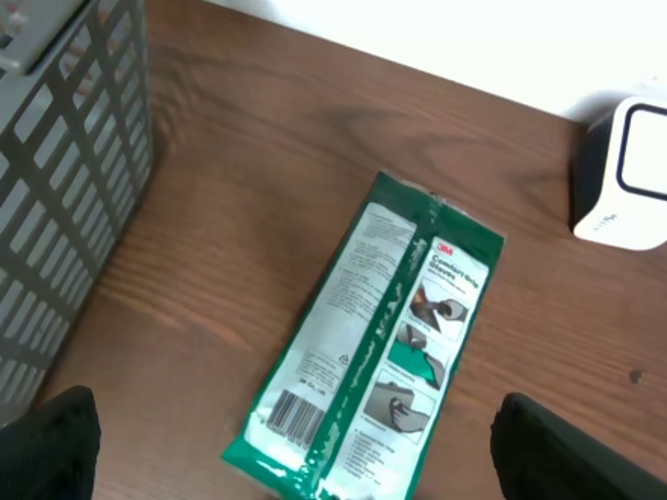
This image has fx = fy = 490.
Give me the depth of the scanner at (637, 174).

18.1 in

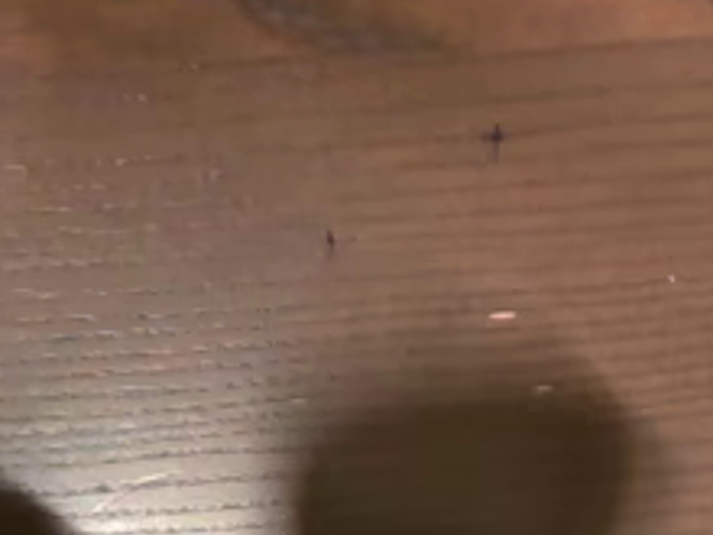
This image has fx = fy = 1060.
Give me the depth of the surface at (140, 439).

8.0 in

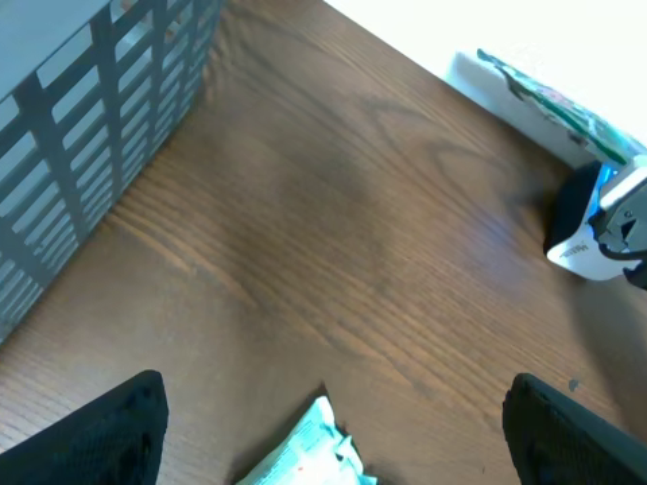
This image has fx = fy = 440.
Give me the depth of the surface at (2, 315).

9.7 in

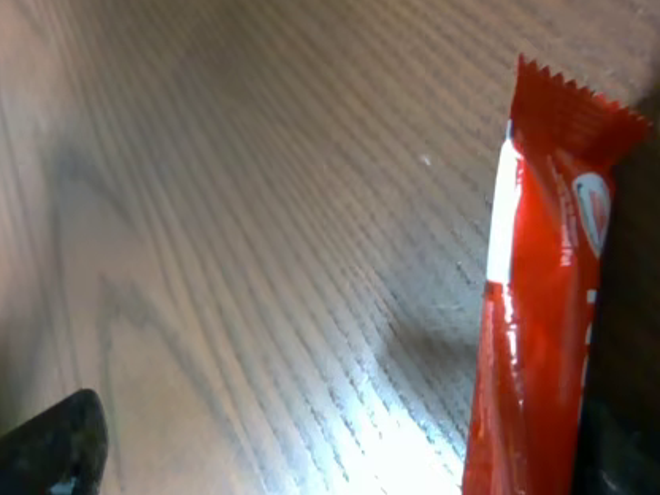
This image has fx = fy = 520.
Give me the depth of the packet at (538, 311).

3.0 in

